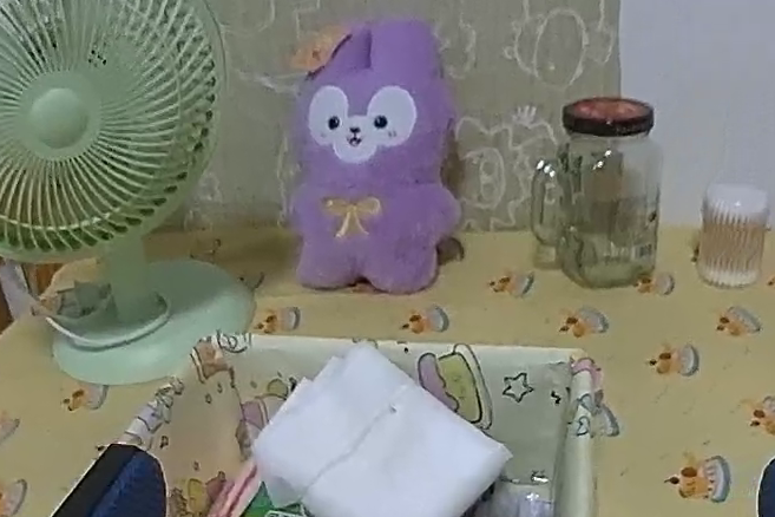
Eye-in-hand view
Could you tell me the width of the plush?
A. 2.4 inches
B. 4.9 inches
B. 4.9 inches
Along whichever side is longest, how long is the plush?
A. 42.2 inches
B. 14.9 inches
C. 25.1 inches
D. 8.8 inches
D. 8.8 inches
